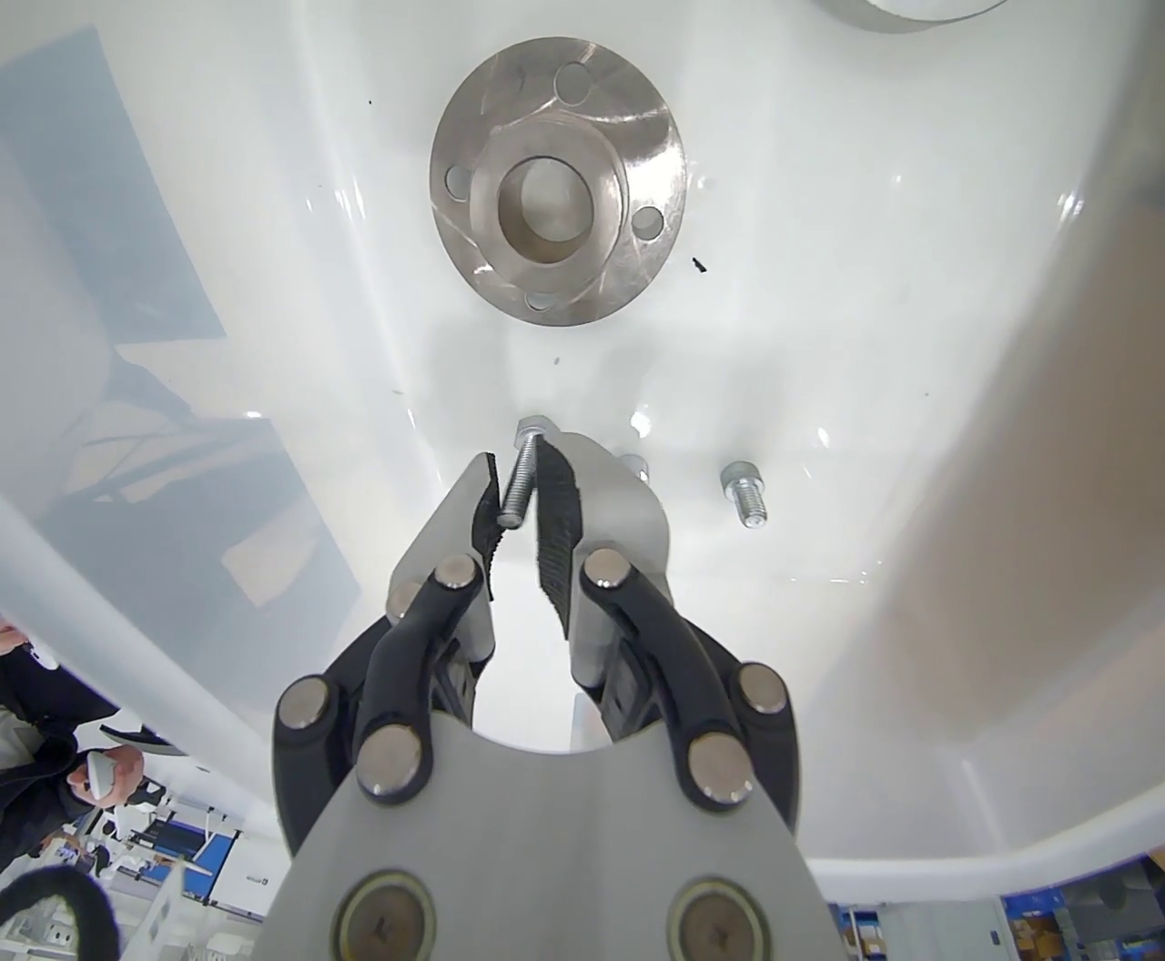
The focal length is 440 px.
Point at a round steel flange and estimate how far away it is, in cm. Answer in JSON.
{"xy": [556, 165], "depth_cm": 8.2}
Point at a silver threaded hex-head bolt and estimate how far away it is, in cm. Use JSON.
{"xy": [742, 481], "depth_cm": 13.8}
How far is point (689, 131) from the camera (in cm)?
9.0
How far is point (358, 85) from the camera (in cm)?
9.1
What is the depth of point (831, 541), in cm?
15.9
